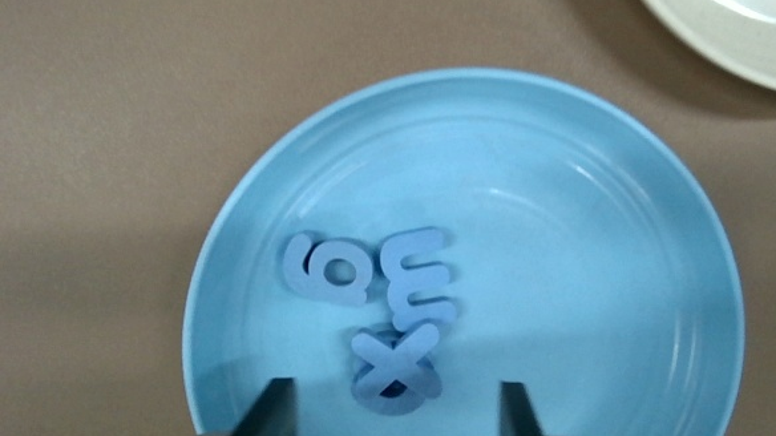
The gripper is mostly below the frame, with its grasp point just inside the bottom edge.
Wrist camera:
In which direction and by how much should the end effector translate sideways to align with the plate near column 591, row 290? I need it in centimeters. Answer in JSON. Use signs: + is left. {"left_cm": -7.3}
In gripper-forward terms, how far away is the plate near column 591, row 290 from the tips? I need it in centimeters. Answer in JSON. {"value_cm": 3.8}
